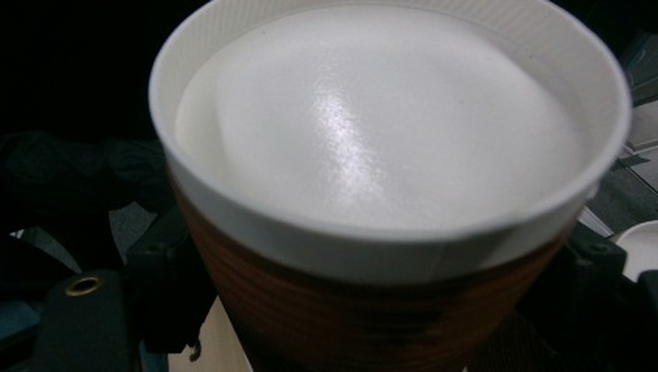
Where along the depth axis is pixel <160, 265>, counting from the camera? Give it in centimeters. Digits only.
6.7
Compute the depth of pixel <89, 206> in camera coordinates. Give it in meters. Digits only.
0.430
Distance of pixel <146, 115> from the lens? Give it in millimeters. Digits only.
417
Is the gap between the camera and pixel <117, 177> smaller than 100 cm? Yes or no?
Yes.
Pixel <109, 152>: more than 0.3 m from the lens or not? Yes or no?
Yes.
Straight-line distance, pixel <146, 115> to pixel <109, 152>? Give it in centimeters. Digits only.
6.3
